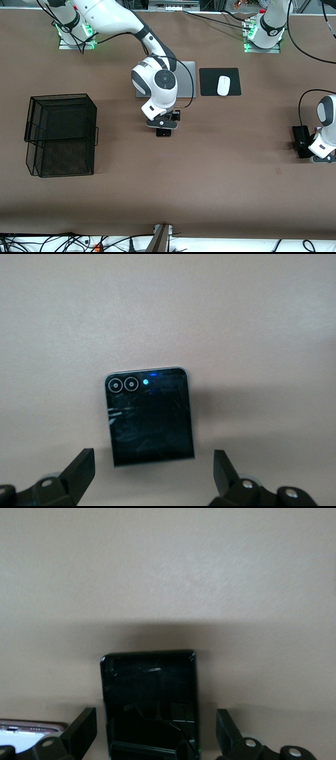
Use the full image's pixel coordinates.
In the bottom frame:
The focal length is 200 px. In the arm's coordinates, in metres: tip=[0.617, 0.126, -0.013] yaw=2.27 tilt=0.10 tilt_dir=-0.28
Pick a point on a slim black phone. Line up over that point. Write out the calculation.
Slim black phone: at (150, 704)
Where the gripper would land: (156, 713)
Gap right in the image ≈ -0.002 m
Gap up in the image ≈ 0.013 m
Image right, in the arm's axes = (cos(yaw), sin(yaw)) = (cos(2.27), sin(2.27)) = (-0.644, 0.765)
Image up, in the arm's axes = (-sin(yaw), cos(yaw)) = (-0.765, -0.644)
Move = gap right × image right + gap up × image up = -0.002 × (-0.644, 0.765) + 0.013 × (-0.765, -0.644) = (-0.009, -0.010) m
New position = tip + move = (0.617, 0.126) + (-0.009, -0.010) = (0.608, 0.116) m
Length of the move = √((-0.009)² + (-0.010)²) = 0.013 m
Lined up before the move (within 0.02 m)? 0.013 < 0.02, so yes
